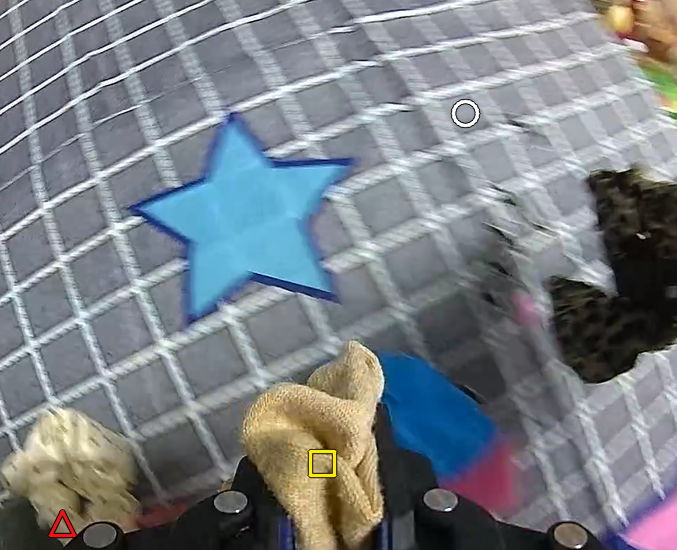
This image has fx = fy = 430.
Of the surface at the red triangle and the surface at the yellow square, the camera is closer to the surface at the yellow square.
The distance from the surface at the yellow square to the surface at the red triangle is 0.18 m.
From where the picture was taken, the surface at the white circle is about 0.27 m away.
